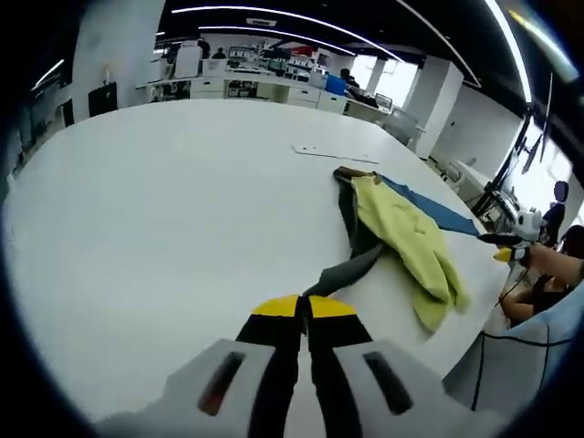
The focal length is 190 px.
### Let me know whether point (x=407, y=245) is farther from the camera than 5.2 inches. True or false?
true

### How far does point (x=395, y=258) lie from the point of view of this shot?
approx. 29.6 centimeters

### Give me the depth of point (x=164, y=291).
approx. 16.9 centimeters

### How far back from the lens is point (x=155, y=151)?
approx. 36.0 centimeters

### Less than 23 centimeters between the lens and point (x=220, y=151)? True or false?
false

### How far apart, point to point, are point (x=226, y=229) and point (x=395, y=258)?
approx. 27.6 centimeters

